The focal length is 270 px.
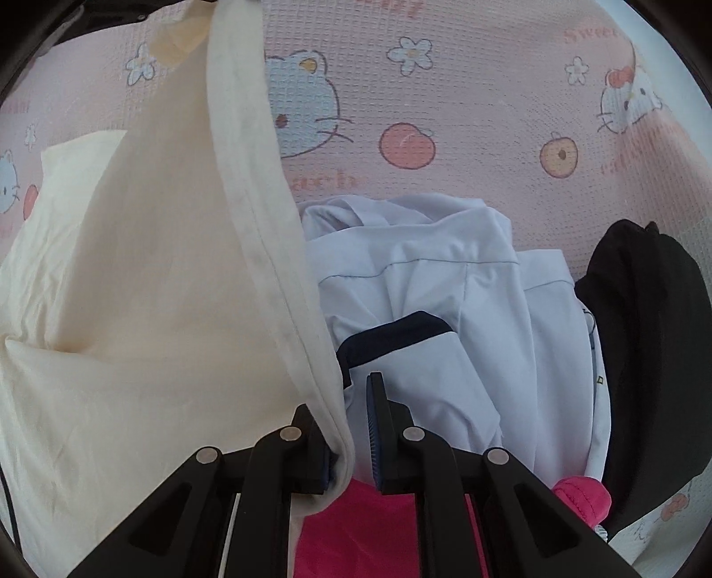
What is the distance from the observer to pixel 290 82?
211mm

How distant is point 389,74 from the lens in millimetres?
226

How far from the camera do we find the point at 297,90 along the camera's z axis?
216 mm

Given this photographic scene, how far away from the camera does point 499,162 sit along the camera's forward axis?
0.268 metres

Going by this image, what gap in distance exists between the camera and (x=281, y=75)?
0.205m

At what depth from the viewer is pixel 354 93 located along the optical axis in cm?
22.8
